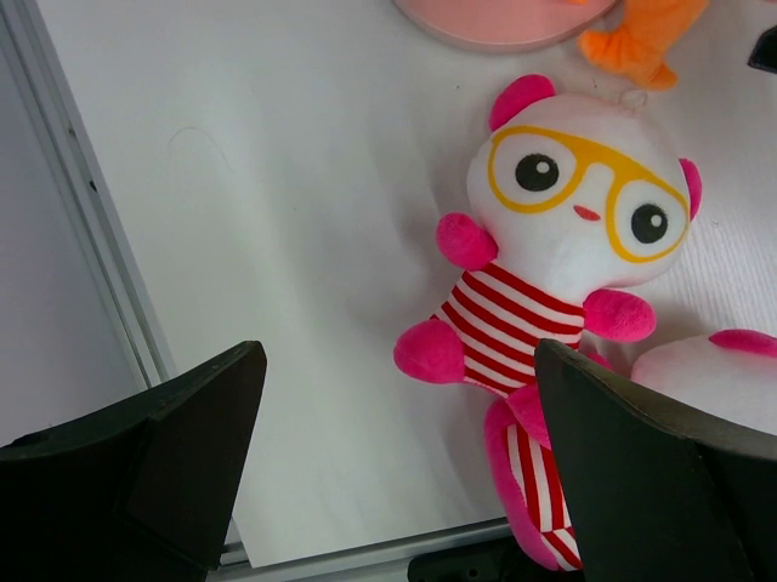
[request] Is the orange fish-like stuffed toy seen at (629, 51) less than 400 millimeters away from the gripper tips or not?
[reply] Yes
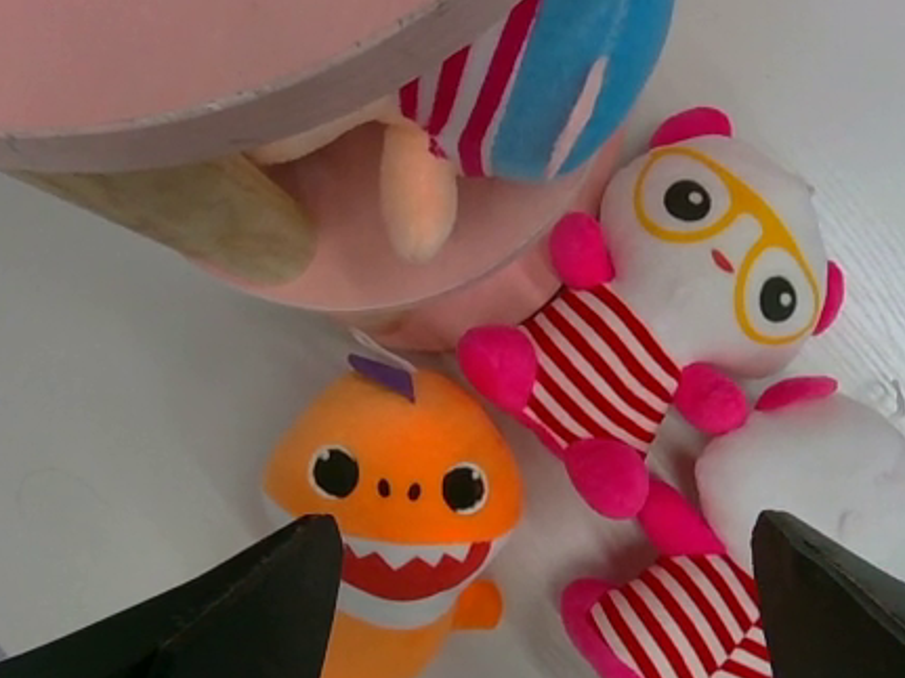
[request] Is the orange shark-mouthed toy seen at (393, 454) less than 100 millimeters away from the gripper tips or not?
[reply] No
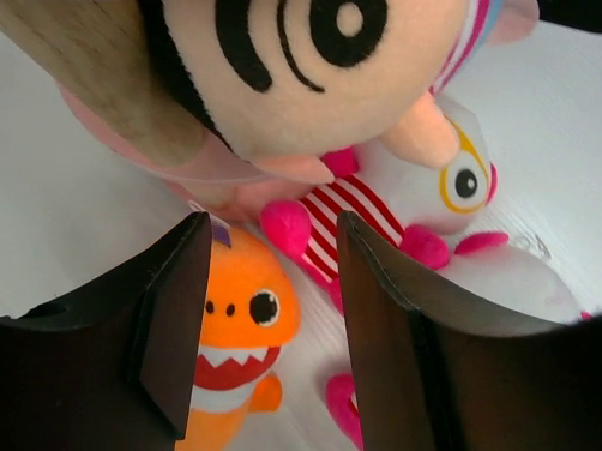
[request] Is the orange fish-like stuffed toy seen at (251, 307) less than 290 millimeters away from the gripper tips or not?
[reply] Yes
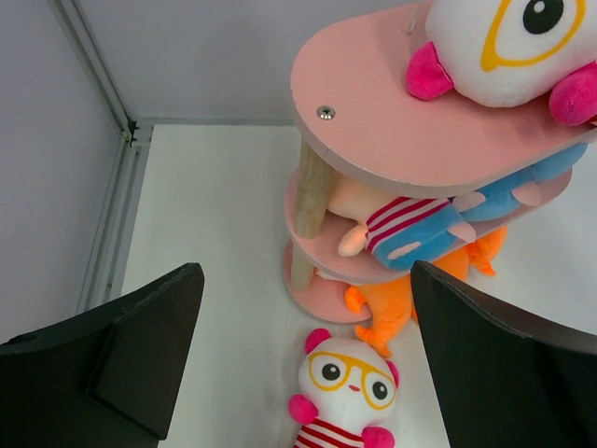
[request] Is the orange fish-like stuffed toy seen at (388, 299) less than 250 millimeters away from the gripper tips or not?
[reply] No
